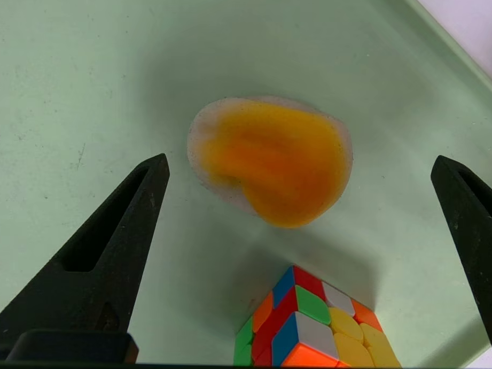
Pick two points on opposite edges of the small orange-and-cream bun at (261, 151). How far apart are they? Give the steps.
True span ~ 6.2 cm
Edge pixels: (194, 119), (343, 190)
Span in pixels = sqrt((343 - 194)**2 + (190 - 119)**2) = 165 px
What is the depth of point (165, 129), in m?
0.16
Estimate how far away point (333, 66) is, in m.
0.15
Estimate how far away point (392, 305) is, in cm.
18.8
